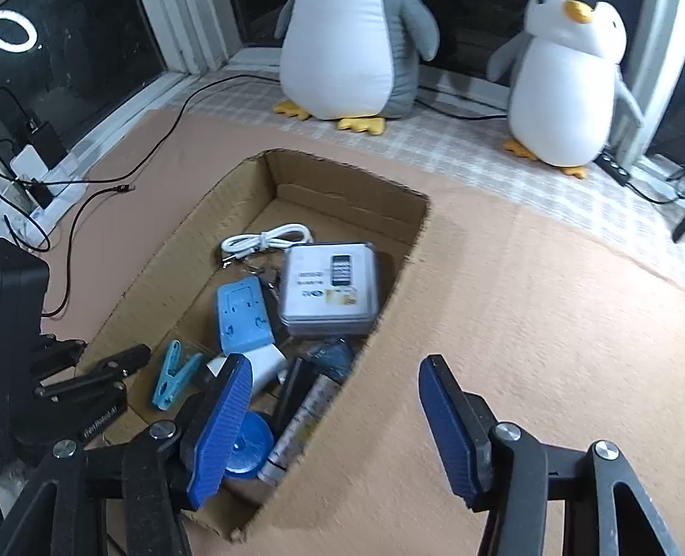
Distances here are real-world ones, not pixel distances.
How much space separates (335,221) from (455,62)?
0.321 meters

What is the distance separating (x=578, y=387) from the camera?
0.730 ft

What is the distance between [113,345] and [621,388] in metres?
0.406

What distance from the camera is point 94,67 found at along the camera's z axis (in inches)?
16.21

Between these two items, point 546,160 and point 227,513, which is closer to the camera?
point 227,513

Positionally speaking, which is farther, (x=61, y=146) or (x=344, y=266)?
(x=61, y=146)

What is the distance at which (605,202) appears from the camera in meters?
0.316

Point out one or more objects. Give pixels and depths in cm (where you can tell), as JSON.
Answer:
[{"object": "white cable", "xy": [266, 240]}, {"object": "blue clothespin", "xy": [171, 374], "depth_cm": 24.6}, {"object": "clear-lidded case", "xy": [329, 288]}, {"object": "blue phone stand", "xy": [243, 314], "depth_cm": 25.6}, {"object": "cardboard box", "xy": [407, 228], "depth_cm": 28.7}]

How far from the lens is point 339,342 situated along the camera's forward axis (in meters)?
0.242

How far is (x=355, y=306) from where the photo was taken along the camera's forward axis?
0.781 feet

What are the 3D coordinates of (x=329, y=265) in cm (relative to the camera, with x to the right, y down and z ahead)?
(-1.0, -0.9, 25.9)

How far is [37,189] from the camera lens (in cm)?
34.6

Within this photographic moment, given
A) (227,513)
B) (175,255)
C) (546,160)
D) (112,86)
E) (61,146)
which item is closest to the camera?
(227,513)

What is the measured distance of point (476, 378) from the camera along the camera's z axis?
239 millimetres

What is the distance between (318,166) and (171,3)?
1.622 ft

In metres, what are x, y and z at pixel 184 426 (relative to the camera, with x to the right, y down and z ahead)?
(-0.039, 0.038, 0.077)

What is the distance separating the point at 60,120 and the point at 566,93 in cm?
70.2

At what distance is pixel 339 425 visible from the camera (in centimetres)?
23.3
